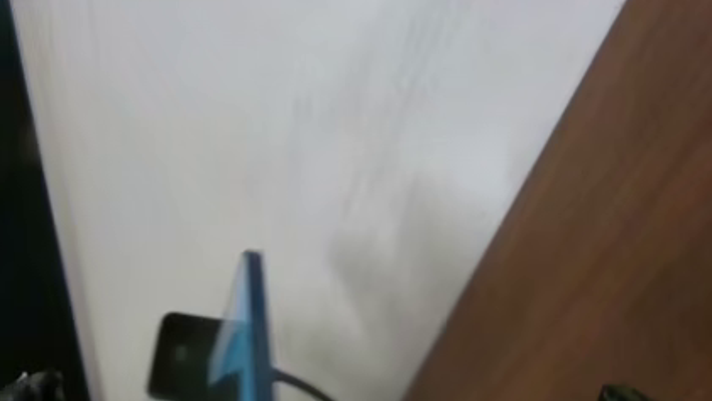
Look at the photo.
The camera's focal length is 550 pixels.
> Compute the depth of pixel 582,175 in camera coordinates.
40.1 cm
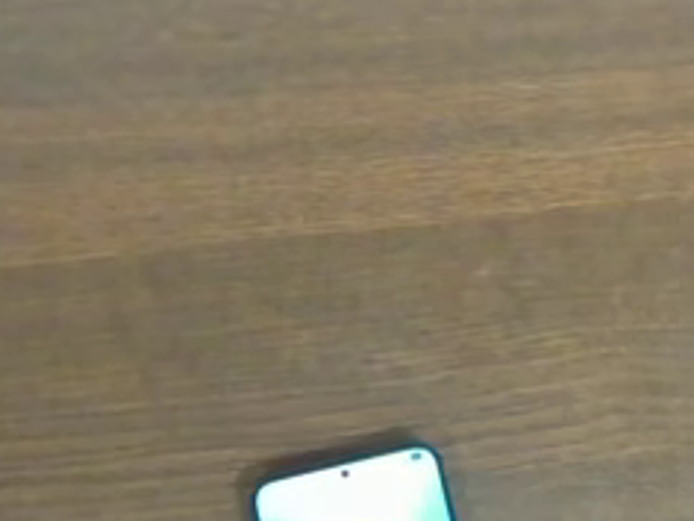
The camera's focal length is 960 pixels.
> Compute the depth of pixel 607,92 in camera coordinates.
42.3 cm
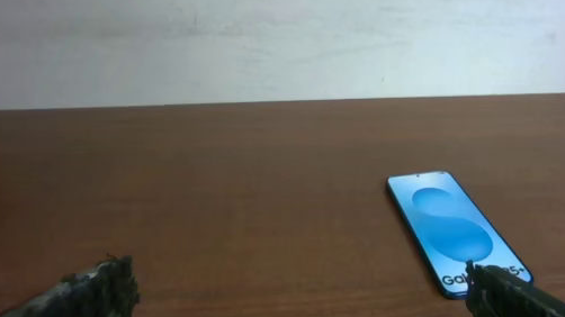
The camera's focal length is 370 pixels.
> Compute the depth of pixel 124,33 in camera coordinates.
57.8 cm
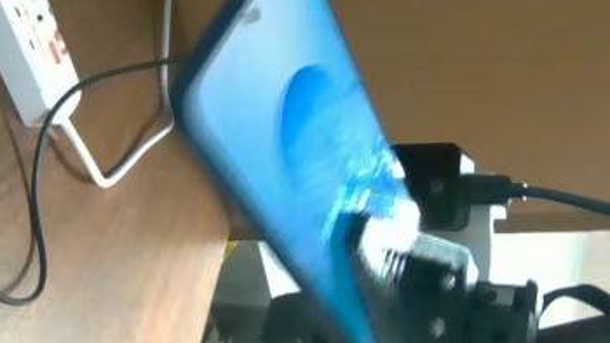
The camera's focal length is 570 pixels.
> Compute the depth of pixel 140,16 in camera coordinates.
64.7 cm
